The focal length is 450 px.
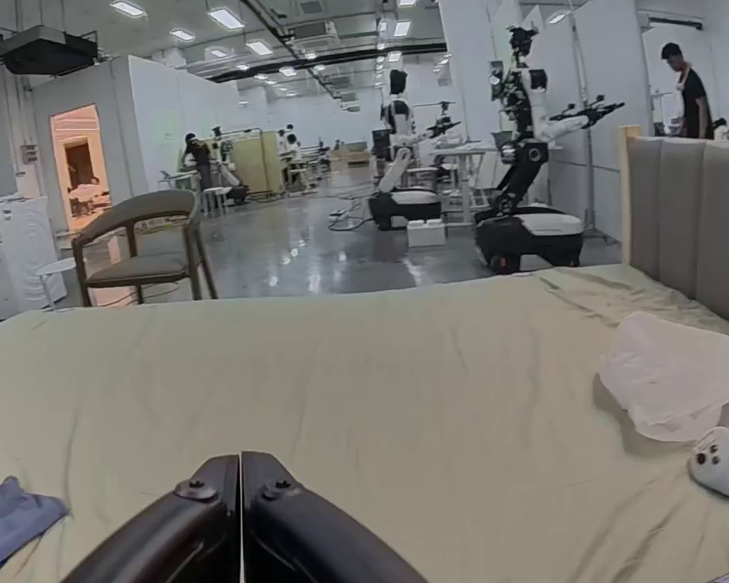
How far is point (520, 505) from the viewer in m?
0.46

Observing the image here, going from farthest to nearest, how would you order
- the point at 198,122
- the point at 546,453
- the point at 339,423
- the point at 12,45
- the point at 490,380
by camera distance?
the point at 198,122 → the point at 12,45 → the point at 490,380 → the point at 339,423 → the point at 546,453

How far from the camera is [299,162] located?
750.1 cm

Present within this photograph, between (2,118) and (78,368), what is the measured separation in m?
8.36

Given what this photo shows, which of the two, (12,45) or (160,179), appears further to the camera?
(160,179)

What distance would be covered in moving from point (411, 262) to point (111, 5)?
26.468ft

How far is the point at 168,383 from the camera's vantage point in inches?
29.89

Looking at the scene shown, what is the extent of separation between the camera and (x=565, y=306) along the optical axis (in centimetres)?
96.9

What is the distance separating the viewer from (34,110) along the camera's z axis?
6.45 metres

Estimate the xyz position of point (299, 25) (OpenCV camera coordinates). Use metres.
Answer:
(-0.995, -5.051, 7.457)

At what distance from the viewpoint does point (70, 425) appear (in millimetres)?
610

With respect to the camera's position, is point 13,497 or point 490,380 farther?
point 490,380

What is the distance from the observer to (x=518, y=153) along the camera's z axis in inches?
106.16

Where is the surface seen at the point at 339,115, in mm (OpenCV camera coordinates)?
(-362, -3159, 7667)

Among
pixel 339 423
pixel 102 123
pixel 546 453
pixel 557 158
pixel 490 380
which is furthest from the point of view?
pixel 102 123

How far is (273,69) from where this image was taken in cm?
738.3

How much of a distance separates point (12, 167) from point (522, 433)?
29.101ft

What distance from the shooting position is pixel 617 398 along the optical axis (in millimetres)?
603

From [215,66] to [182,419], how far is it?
858.0 centimetres

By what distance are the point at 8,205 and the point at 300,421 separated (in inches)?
117.99

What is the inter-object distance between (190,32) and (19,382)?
8.81 m

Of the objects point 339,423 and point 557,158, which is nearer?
point 339,423

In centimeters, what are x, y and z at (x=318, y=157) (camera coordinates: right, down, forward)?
(-74.0, -230.9, 748.4)
